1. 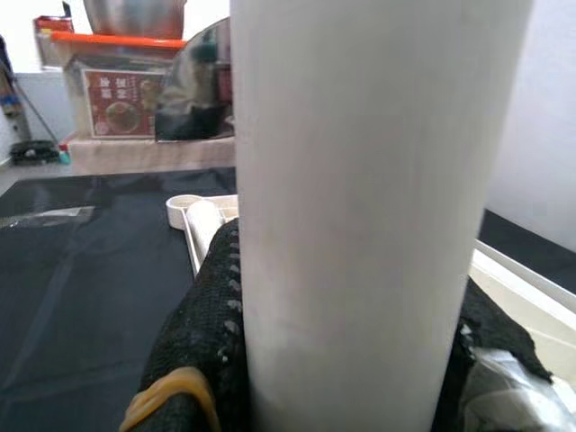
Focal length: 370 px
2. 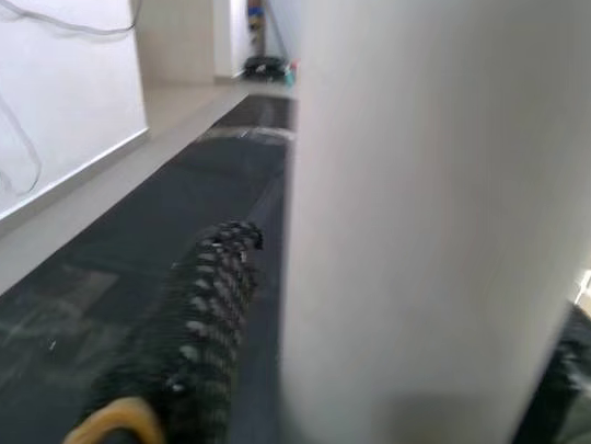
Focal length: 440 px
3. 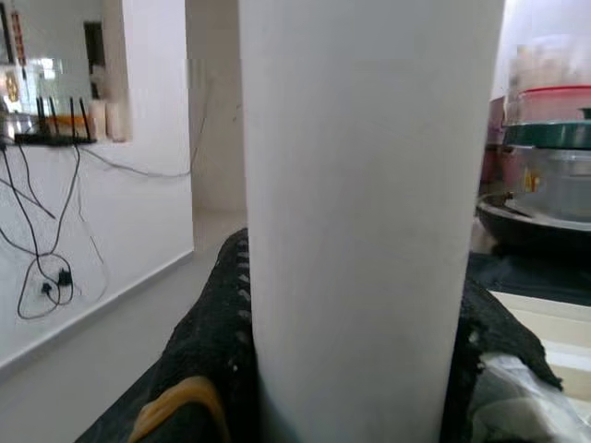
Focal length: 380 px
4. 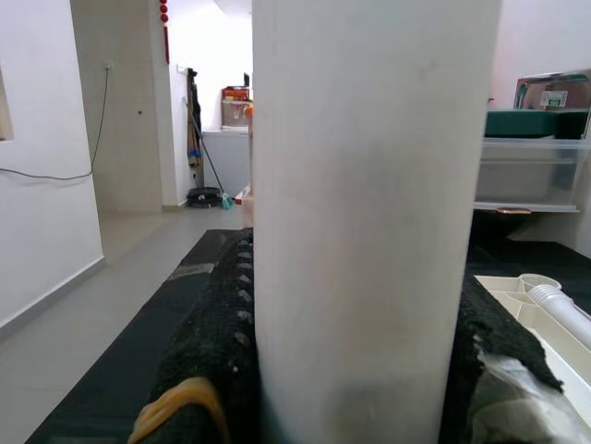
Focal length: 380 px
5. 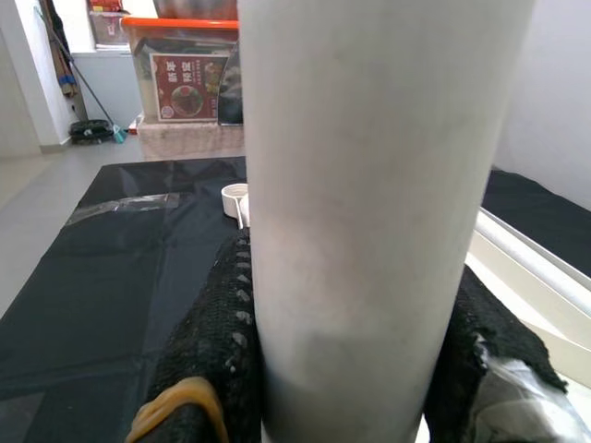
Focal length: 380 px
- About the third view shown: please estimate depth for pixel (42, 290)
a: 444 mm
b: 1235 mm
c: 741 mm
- b: 1235 mm
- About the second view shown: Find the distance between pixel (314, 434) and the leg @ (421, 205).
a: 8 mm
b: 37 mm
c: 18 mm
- b: 37 mm
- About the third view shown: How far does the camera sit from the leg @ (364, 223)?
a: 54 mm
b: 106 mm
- a: 54 mm
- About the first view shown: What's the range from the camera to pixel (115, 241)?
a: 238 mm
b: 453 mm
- b: 453 mm
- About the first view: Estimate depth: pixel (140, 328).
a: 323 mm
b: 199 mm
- a: 323 mm
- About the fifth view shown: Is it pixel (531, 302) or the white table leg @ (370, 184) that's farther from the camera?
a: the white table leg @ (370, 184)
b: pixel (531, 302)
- b: pixel (531, 302)
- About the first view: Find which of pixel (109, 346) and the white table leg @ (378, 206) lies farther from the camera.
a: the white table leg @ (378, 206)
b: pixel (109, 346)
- b: pixel (109, 346)
